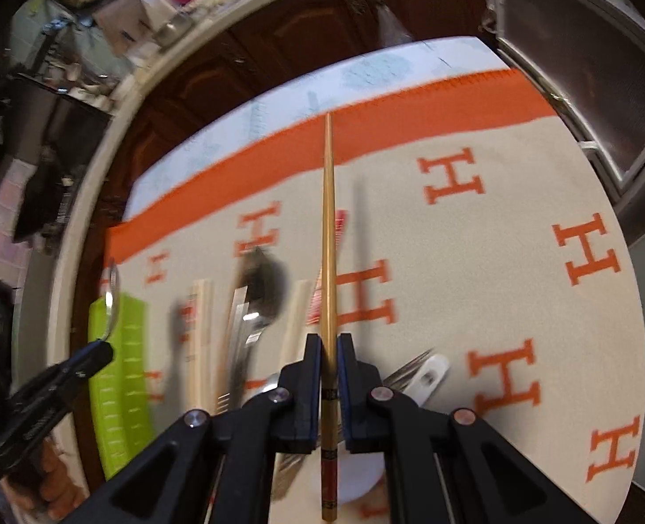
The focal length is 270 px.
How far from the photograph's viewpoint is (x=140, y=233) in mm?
362

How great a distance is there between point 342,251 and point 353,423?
145 millimetres

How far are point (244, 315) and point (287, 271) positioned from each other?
55mm

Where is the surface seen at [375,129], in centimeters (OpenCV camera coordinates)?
(4.8, -12.4, 22.7)

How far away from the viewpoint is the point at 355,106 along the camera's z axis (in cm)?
24.7

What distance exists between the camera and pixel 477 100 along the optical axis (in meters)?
0.189

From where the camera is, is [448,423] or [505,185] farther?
[505,185]

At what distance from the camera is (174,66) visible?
54.9 cm

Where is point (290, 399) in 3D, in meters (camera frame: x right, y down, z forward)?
(-0.010, 0.042, 0.075)

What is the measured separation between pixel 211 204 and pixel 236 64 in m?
0.608

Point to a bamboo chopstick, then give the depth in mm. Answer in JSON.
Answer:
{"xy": [328, 232], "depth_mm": 139}

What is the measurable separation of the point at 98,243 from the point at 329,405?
0.639 metres

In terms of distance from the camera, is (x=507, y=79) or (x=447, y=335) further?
(x=507, y=79)

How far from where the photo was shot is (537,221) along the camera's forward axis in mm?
144

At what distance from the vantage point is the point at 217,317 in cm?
23.6

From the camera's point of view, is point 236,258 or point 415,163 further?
point 236,258

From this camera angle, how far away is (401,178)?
20.1 centimetres

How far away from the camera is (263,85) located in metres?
0.691
